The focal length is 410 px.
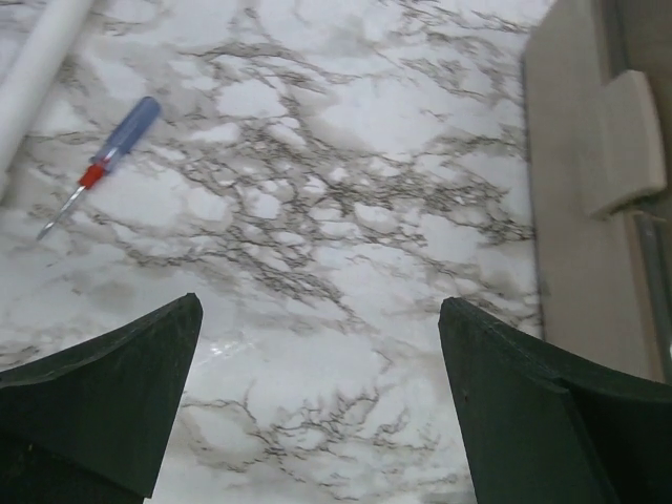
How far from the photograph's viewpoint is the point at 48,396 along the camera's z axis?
2.79 inches

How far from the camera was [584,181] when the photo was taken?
0.297 m

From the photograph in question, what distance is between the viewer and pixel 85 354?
0.091m

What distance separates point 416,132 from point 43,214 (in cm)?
30.5

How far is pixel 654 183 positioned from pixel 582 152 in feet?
0.234

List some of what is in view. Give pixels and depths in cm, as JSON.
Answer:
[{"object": "white plastic pipe", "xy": [38, 62], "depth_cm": 29.0}, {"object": "beige-grey plastic toolbox", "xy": [572, 231], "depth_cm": 31.8}]

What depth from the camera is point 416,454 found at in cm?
29.6

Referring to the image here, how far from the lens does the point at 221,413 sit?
27.4 centimetres

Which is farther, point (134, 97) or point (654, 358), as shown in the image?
point (134, 97)

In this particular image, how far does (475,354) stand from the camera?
112 millimetres

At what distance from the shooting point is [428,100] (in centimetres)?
39.4

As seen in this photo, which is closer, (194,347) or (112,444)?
(112,444)

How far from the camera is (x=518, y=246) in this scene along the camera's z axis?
1.210ft

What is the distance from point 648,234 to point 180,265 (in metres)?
0.309

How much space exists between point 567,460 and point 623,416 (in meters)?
0.018

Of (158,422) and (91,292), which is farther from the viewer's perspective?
(91,292)

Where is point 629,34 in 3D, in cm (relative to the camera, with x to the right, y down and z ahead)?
(20.6, -15.8, 28.9)

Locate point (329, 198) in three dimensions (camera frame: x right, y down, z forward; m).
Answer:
(-0.008, -0.048, 0.339)
